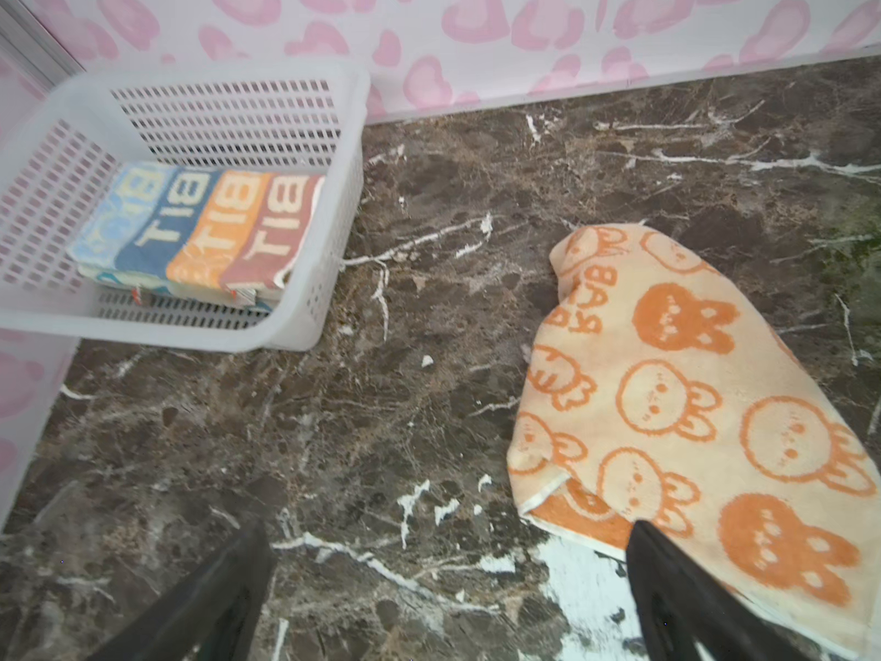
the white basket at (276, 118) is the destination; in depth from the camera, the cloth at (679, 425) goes farther
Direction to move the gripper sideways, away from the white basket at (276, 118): right.
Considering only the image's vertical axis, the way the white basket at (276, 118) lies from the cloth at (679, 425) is up.
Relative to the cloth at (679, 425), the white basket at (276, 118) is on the left in the image.
